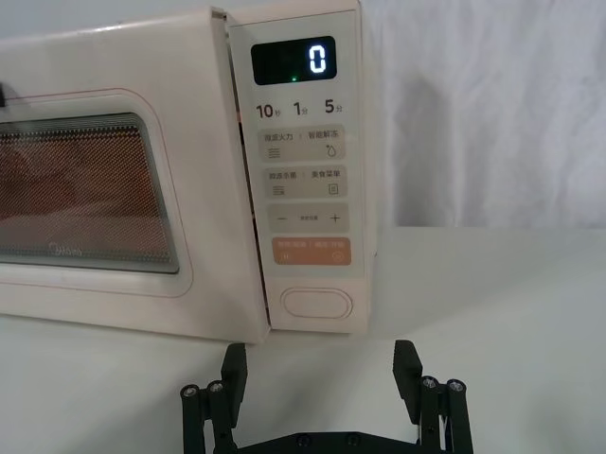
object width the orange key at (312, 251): 2.2 cm.
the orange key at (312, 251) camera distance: 27.6 cm.
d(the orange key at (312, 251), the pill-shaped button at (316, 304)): 4.7 cm.
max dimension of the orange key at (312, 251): 5.8 cm.
